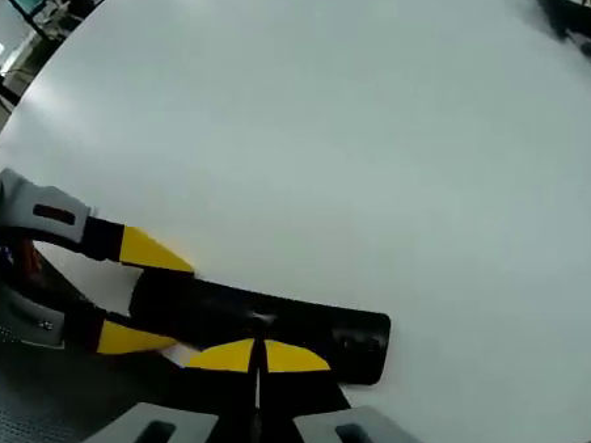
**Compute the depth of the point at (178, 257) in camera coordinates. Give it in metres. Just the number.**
0.157

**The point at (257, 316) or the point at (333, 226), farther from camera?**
point at (333, 226)

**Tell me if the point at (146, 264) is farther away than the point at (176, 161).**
no

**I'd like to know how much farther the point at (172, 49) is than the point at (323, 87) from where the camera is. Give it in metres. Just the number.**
0.063

